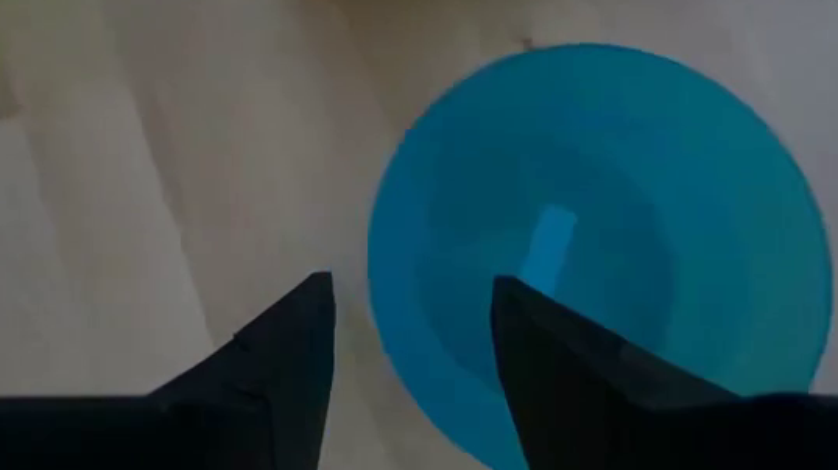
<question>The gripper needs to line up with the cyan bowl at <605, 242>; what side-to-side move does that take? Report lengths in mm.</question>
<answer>75 millimetres to the right</answer>
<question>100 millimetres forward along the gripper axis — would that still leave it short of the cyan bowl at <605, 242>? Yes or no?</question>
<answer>No</answer>
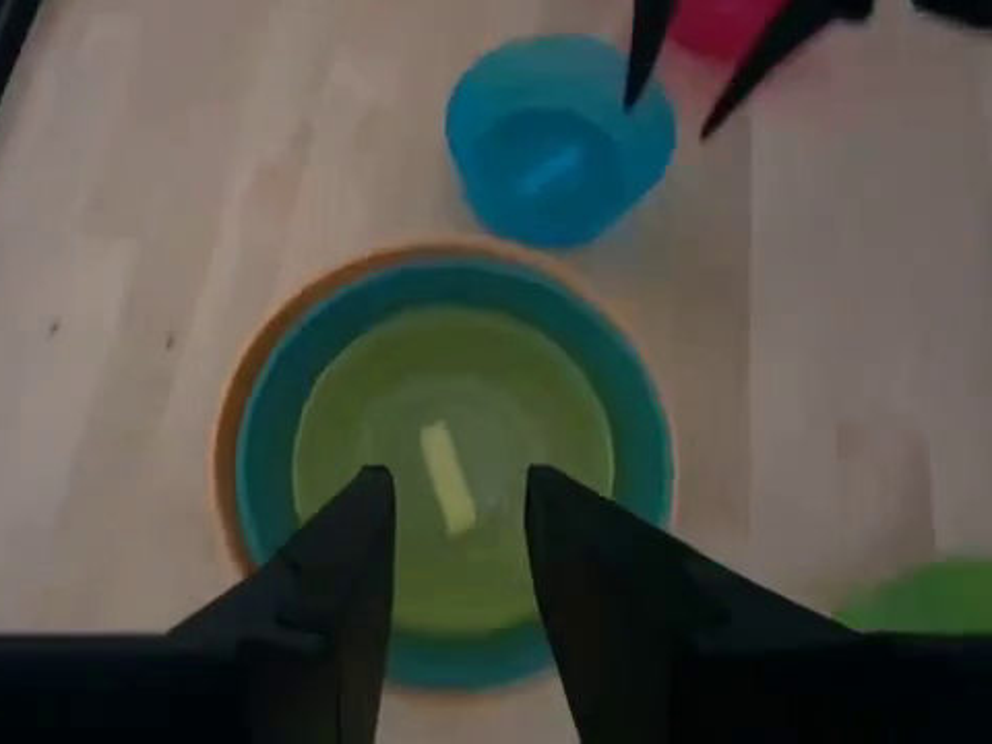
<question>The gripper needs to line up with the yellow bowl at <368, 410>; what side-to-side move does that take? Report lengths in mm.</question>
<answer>25 millimetres to the left</answer>
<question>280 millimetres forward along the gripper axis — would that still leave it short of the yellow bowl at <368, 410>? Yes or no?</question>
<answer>No</answer>
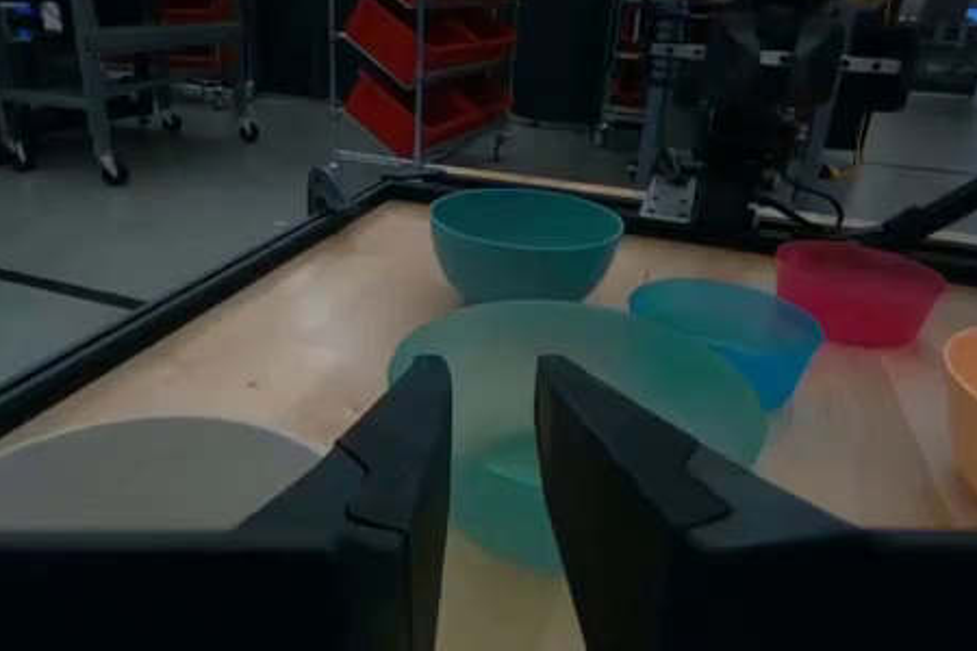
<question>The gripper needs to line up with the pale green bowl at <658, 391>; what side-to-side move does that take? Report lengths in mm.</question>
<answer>104 millimetres to the right</answer>
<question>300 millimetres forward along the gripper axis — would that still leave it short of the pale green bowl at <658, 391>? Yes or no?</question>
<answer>No</answer>
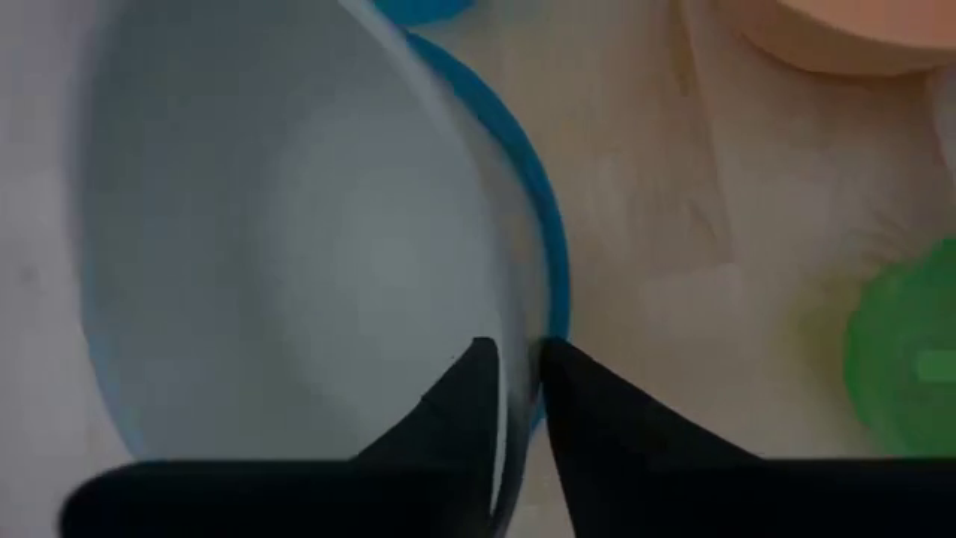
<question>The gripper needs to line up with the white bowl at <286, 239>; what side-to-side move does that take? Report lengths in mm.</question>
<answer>78 millimetres to the left</answer>
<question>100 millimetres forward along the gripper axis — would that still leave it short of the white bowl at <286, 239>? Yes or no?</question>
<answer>No</answer>
